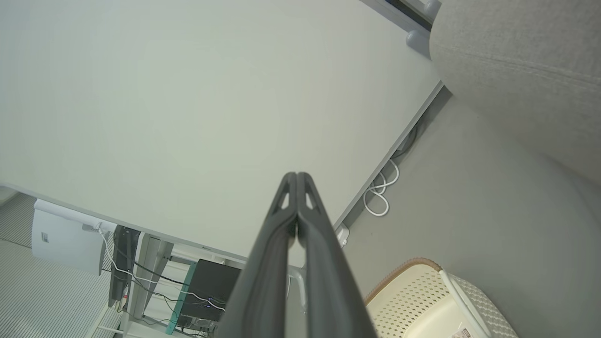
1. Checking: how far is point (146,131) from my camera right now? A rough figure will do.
26 inches
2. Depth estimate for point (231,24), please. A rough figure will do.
22 inches
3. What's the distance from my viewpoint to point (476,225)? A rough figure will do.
19 inches
